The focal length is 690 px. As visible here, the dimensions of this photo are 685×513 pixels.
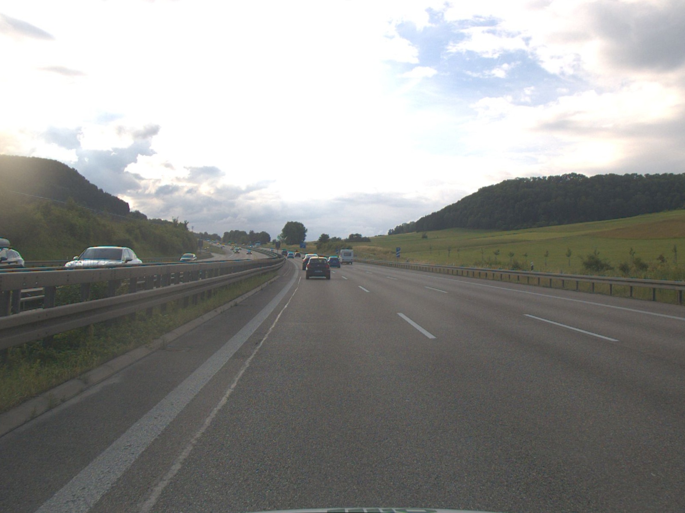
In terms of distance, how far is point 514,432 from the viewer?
6.01 metres

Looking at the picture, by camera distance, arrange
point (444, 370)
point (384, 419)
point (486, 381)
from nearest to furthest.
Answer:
point (384, 419) < point (486, 381) < point (444, 370)

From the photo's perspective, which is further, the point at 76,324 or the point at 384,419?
the point at 76,324

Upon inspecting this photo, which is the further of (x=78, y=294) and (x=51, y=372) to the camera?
(x=78, y=294)

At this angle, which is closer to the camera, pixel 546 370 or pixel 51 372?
pixel 51 372

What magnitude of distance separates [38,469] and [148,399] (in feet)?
7.66

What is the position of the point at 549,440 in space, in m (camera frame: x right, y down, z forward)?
(1.74, 1.48, 5.82)

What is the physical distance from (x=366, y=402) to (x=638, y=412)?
2.74 metres

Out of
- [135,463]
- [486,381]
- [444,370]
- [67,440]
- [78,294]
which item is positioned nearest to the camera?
[135,463]

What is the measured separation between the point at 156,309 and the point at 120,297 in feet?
13.7

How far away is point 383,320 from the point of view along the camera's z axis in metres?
16.7

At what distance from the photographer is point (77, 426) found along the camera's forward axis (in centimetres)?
612

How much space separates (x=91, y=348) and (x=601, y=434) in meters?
6.63

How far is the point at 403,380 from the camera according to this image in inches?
336

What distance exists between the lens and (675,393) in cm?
792

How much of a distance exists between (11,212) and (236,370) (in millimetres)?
64246

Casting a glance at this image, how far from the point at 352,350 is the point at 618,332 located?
640 centimetres

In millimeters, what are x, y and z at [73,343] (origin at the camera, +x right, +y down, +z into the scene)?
(-3763, 1156, 9691)

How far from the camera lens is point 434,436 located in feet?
19.3

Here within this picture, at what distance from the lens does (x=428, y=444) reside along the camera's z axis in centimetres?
563

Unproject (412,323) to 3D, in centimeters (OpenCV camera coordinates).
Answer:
(164, 148, 1608)

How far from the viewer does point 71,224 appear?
79924 mm

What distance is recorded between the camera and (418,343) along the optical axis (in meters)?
12.3
